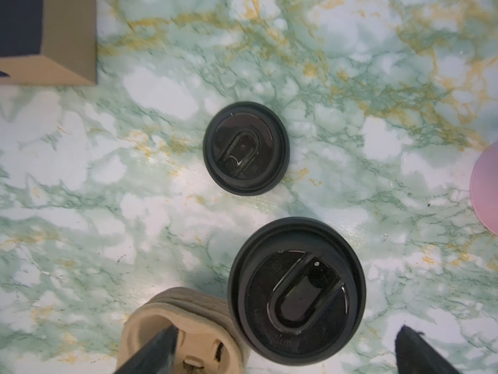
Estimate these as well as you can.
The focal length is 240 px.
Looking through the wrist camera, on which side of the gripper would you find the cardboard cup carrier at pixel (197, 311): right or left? left
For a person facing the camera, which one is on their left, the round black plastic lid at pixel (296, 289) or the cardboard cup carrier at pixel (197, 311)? the round black plastic lid
